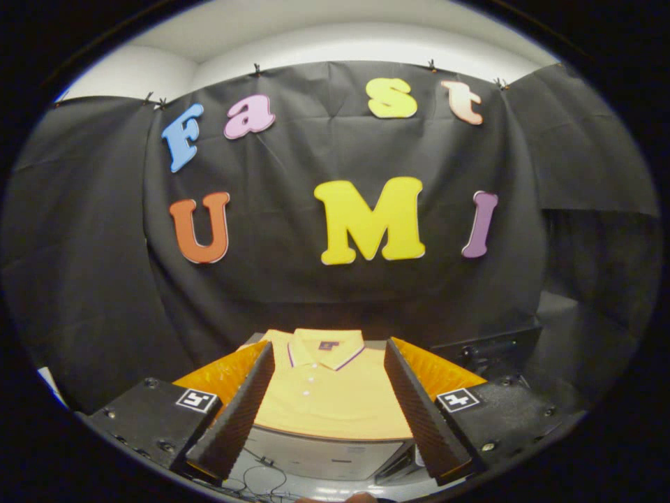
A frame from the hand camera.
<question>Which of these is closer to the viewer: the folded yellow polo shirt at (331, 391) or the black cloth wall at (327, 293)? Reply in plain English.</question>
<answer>That's the folded yellow polo shirt.</answer>
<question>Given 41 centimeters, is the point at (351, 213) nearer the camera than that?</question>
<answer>no</answer>
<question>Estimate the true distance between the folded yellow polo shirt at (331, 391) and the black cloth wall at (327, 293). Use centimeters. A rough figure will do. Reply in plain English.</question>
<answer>Approximately 52 centimeters.</answer>
